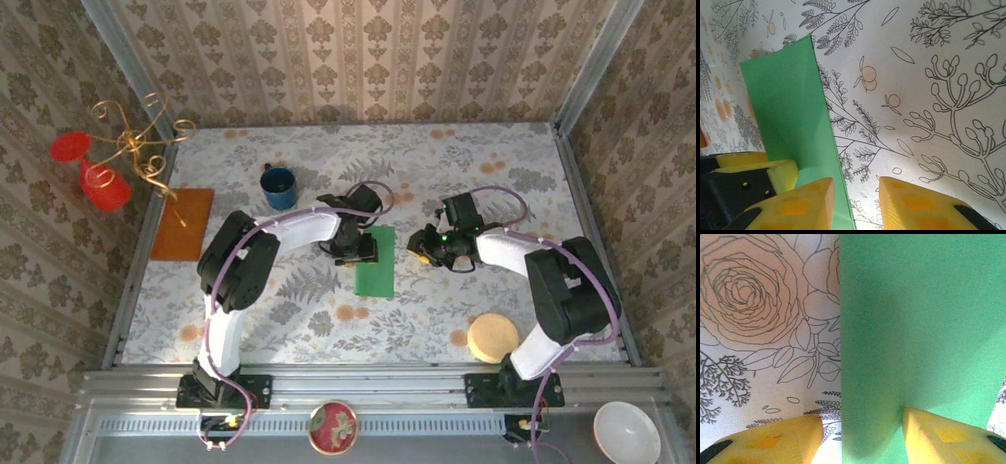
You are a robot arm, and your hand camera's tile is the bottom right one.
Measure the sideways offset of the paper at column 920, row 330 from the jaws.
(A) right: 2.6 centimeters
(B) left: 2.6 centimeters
A
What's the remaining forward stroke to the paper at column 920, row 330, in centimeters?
0.6 centimeters
